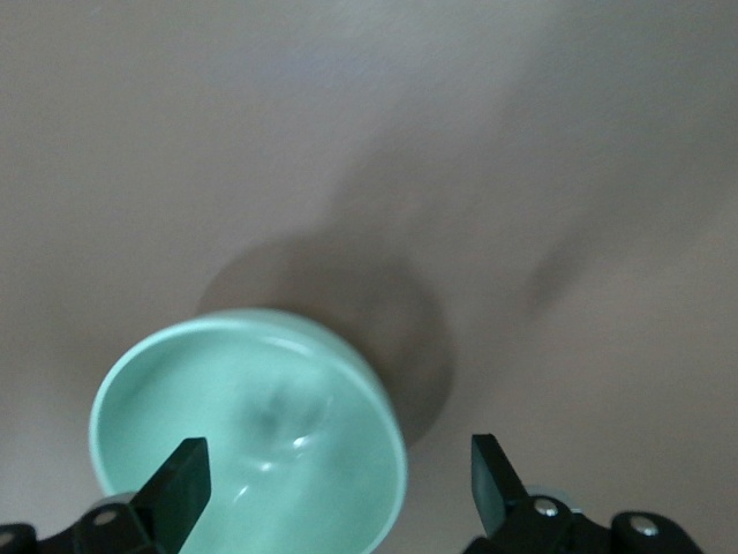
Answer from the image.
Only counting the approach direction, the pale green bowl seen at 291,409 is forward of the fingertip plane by 6 cm.
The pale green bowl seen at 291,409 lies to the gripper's left.
